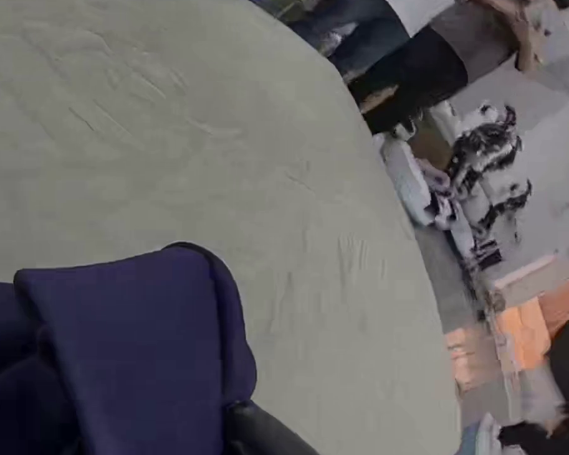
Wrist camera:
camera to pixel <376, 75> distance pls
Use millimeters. 1723mm.
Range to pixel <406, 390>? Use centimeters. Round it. 46cm.
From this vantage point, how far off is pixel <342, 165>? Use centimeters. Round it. 66cm.
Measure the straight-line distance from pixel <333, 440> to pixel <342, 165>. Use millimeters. 482mm.
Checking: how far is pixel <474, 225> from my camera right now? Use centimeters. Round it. 401cm.
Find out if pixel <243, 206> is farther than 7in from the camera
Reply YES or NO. YES.
